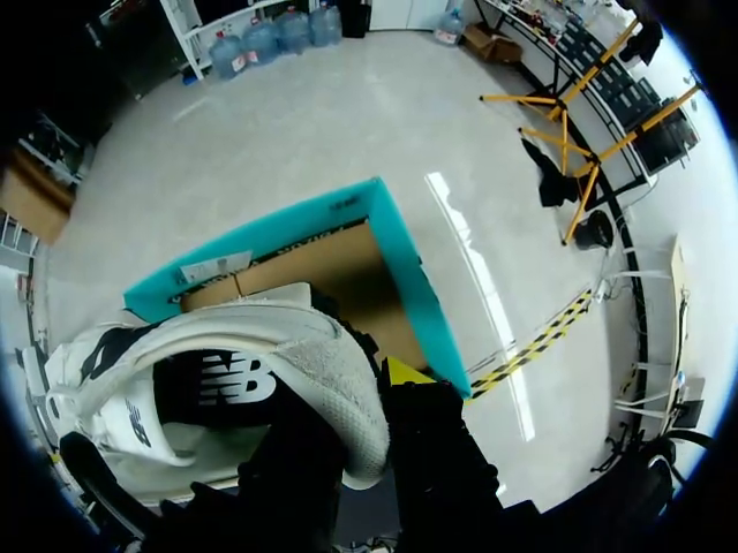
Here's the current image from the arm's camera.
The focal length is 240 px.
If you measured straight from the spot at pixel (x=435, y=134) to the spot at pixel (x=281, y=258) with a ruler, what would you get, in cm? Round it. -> Measured in 3D, the distance from the spot at pixel (x=435, y=134) to the spot at pixel (x=281, y=258) is 143 centimeters.
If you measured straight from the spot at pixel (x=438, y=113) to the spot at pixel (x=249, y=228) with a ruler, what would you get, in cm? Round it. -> Measured in 3D, the distance from the spot at pixel (x=438, y=113) to the spot at pixel (x=249, y=228) is 169 centimeters.
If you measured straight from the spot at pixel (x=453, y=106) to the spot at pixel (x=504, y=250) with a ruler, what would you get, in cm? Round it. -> Measured in 3D, the distance from the spot at pixel (x=453, y=106) to the spot at pixel (x=504, y=250) is 113 centimeters.
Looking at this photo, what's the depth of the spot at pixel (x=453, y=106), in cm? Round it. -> The z-distance from the camera to the spot at pixel (x=453, y=106) is 144 centimeters.
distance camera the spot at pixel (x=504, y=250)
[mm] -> The depth of the spot at pixel (x=504, y=250) is 1288 millimeters.
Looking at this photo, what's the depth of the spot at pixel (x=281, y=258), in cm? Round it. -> The distance from the camera to the spot at pixel (x=281, y=258) is 40 centimeters.
